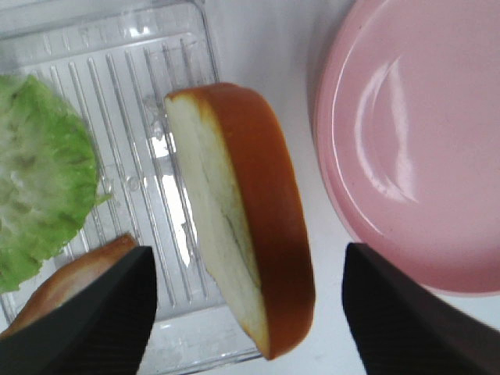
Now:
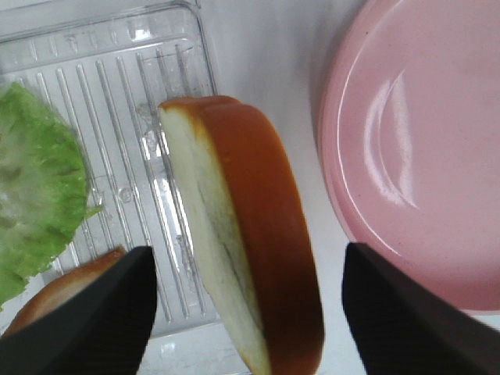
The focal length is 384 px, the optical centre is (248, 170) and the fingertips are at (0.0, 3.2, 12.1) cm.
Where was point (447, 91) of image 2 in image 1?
[436, 83]
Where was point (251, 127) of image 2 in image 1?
[251, 107]
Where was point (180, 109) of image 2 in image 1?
[187, 95]
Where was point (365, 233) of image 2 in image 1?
[358, 220]
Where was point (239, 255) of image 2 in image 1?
[240, 221]
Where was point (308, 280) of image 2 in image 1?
[301, 245]
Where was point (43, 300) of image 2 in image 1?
[55, 283]
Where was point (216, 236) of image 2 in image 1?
[219, 211]
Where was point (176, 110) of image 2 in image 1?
[183, 96]
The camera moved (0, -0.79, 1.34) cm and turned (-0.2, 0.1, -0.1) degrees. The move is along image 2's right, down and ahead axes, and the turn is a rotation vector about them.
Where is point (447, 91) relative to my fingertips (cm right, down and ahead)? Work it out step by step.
In image 1: (436, 83)
Lens distortion: small, but the shift is too small to rely on once the turn is undone
Depth: about 22.9 cm
Right of the camera: about 11.7 cm
Down from the camera: about -4.7 cm
Offset = (right, down, depth) - fingertips = (11.7, -4.7, 22.9) - (0.0, 3.2, 12.1) = (11.7, -7.9, 10.8) cm
Would closing now pinch that exact spot? no
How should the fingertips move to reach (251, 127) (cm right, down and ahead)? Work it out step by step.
In image 1: (251, 107)
Lens distortion: small
Corrected for the turn = (251, 107) rotated by (0.2, -0.1, 0.1) degrees = (250, 106)
Parallax in y = 106 - 127 = -21 px
Pixels from centre = 106 - 170 = -64 px
Depth = (focal length * move down - pixels from centre * move ahead) / parallax = (384 * (-0.79) - (-64) * 1.34) / (-21) = (-303.36 - (-85.76)) / (-21) = -217.6 / (-21) = 10.4 cm
Right of the camera = (x - centre x) * depth / focal length = (251 - 248) * 10.4 / 384 = 0.1 cm
Down from the camera = (y - centre y) * depth / focal length = (127 - 170) * 10.4 / 384 = -1.2 cm
Offset = (right, down, depth) - fingertips = (0.1, -1.2, 10.4) - (0.0, 3.2, 12.1) = (0.1, -4.4, -1.7) cm
Would closing now pinch that exact spot? no
